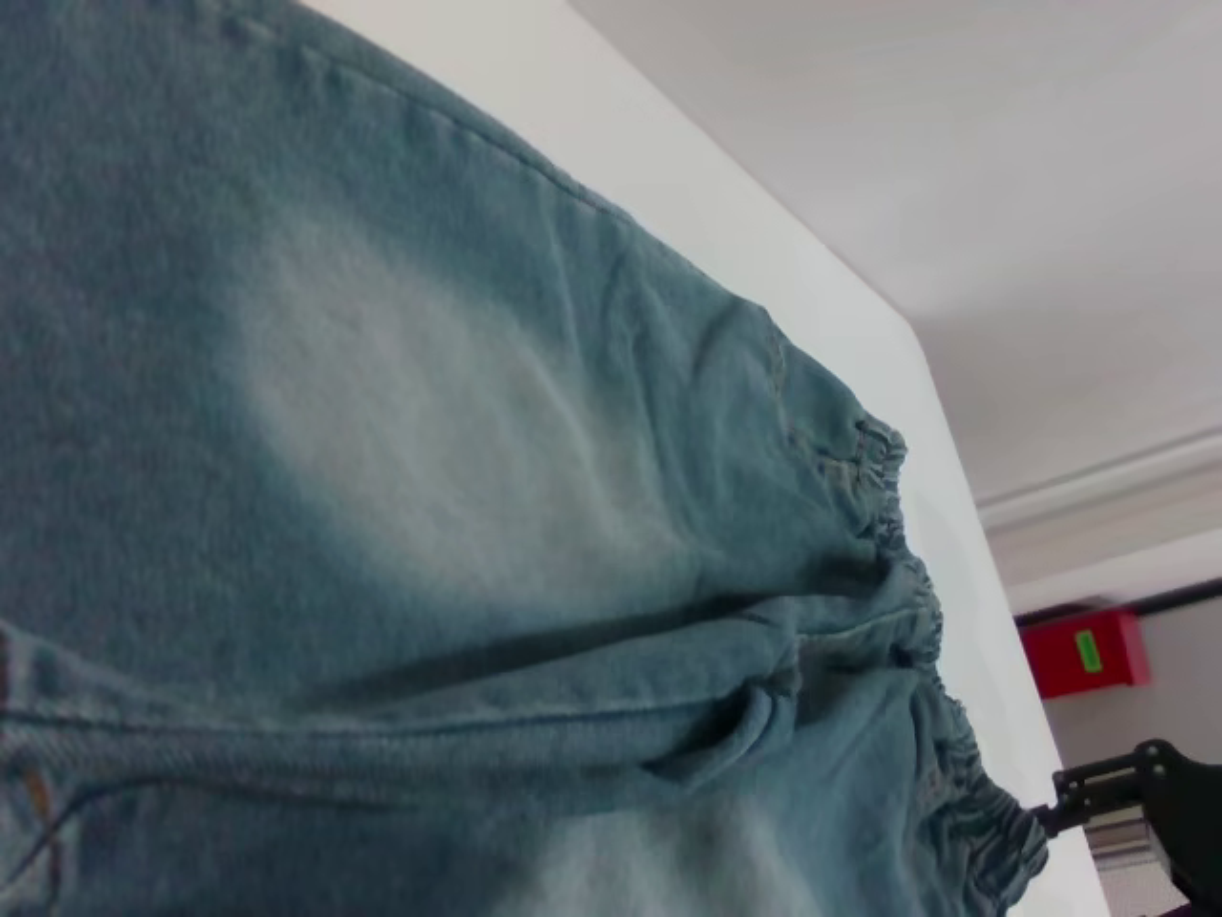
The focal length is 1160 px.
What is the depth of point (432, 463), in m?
0.281
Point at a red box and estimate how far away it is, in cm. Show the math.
Location: (1089, 650)
Opposite edges: (1078, 616), (1091, 689)
Size in pixels = √((1091 - 1078)² + (689 - 616)²) = 74 px
True size ≈ 15.1 cm
Depth = focal length · true size / size in pixels = 1160 · 15.1 / 74 = 236.7 cm
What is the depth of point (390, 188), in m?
0.300
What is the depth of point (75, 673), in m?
0.162
